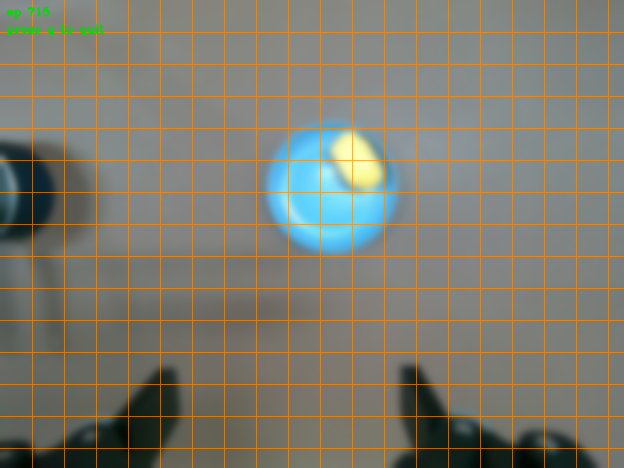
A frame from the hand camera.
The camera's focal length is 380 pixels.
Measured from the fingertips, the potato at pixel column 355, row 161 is 42.5 centimeters away.
